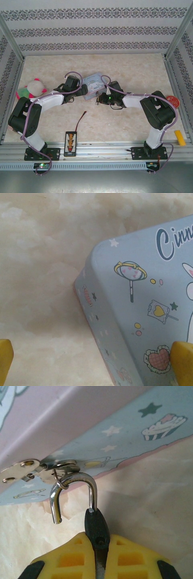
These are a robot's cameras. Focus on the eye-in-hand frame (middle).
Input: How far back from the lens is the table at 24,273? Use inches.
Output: 6.0 inches
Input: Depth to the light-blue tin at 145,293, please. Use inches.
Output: 4.0 inches
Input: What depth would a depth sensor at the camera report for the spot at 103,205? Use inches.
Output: 7.8 inches
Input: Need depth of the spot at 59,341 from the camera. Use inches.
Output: 5.8 inches
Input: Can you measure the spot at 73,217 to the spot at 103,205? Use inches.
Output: 1.8 inches
